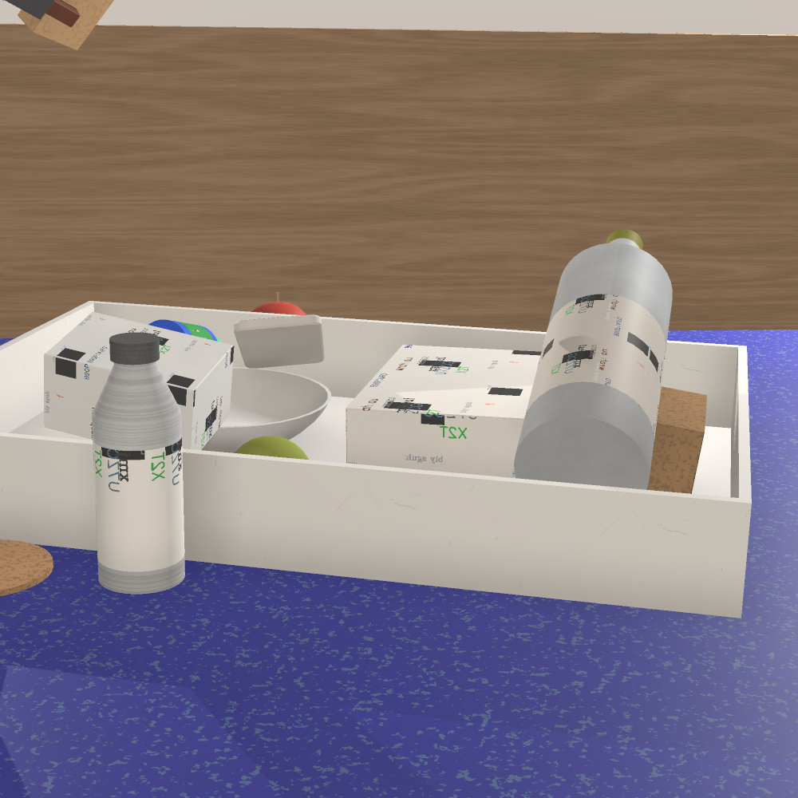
**Question:** How far is the point at column 345, row 304 located from the point at column 343, row 331, in m? Answer in JSON.
**Answer:** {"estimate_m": 0.41}

**Question:** What's the distance between the point at column 322, row 450 and the box located at column 677, row 440, in m? Answer in JSON.
**Answer:** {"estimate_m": 0.30}

**Question:** Is it the point at column 345, row 304 or the box located at column 677, row 440 that's closer to the camera? Answer in JSON.
**Answer:** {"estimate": "box located at column 677, row 440"}

**Question:** What depth would a depth sensor at the camera report for the point at column 638, row 711, in m? Answer in JSON.
**Answer:** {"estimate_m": 0.79}

**Question:** Estimate the camera's range to the bottle located at column 138, row 472. Answer in m. Answer in JSON.
**Answer:** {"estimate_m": 0.90}

**Question:** Which is farther away in this picture, the point at column 785, row 53 or the point at column 343, row 331? Answer in JSON.
**Answer:** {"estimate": "point at column 785, row 53"}

**Question:** What's the distance to the point at column 12, row 231 from the camera position, in m? Answer in JSON.
**Answer:** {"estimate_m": 1.66}

